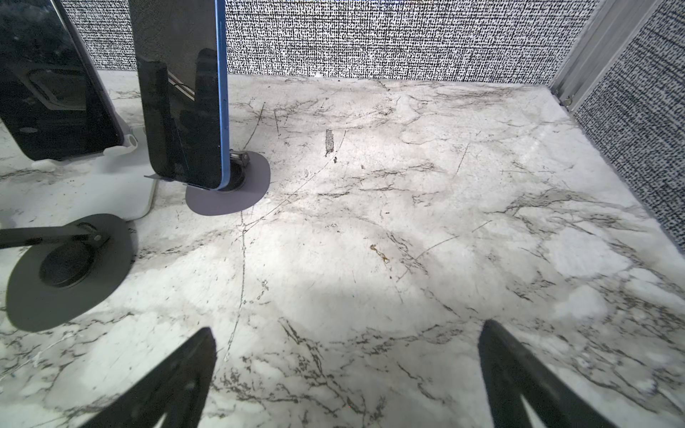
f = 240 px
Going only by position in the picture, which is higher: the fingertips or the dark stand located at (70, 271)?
The dark stand located at (70, 271).
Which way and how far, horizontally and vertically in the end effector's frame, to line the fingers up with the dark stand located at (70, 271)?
191 millimetres left, 33 millimetres down.
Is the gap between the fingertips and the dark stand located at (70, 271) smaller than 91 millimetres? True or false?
False.
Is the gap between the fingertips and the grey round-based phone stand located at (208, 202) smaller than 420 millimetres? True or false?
True.
